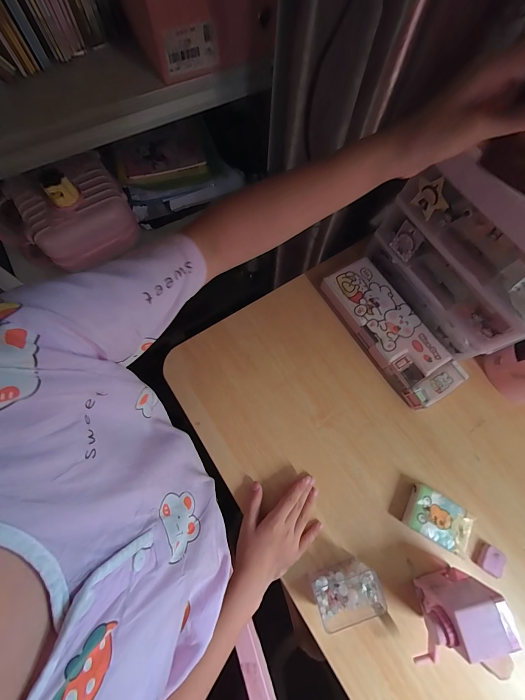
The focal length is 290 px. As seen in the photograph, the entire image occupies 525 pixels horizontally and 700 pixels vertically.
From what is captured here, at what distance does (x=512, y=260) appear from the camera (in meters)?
0.300

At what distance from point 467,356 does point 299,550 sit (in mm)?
345

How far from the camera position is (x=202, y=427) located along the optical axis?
1.338ft

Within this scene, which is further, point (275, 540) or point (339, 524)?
point (339, 524)

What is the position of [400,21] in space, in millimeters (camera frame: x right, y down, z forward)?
(140, -333, 294)

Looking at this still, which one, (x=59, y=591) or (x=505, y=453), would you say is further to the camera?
(x=505, y=453)

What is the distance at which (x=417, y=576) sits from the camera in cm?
35.5

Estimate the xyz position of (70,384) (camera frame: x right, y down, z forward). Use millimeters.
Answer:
(-118, 21, 179)

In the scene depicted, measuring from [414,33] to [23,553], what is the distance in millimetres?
529

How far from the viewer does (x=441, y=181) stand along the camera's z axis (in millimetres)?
322

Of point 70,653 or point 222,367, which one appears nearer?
point 70,653

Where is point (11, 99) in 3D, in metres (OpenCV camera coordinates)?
(-0.439, -0.438, 0.506)

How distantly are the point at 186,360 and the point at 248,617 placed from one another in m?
0.319

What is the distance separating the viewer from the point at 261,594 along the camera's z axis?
325 mm

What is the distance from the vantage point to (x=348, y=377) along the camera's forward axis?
17.13 inches

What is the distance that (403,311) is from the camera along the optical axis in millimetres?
439

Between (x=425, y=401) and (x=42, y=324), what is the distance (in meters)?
0.430

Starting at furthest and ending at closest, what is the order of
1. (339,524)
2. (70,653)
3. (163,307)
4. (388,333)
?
(388,333) > (339,524) > (163,307) > (70,653)

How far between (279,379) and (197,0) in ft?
2.026

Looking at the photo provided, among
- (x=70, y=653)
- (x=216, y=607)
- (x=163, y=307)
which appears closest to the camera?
(x=70, y=653)

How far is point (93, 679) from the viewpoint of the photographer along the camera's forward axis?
158mm

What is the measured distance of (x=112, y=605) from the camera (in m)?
0.175

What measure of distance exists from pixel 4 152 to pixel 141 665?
0.680 metres
